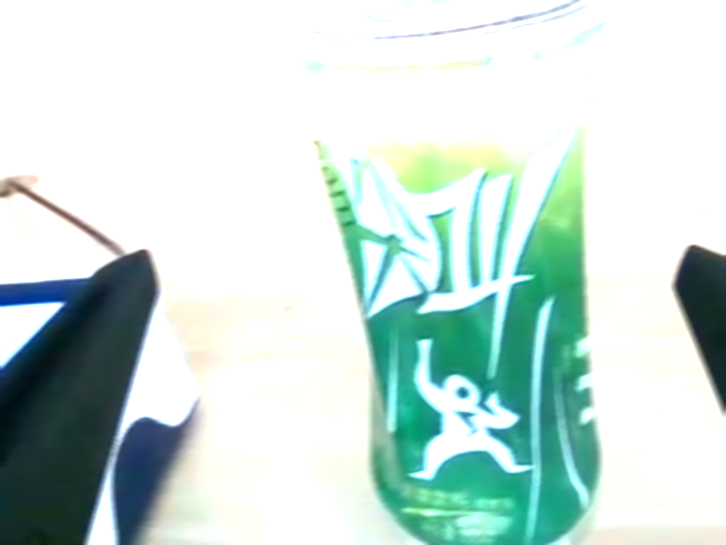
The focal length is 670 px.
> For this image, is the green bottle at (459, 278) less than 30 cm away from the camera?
yes
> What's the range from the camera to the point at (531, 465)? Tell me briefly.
Looks like 16.6 cm.
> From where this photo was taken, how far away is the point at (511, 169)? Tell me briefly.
Maybe 12.6 cm.
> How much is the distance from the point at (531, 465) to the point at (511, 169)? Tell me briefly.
Around 8.0 cm, point to point.
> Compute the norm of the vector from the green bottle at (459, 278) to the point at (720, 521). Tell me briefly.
I'd say 11.9 cm.
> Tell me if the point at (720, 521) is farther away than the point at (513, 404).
yes
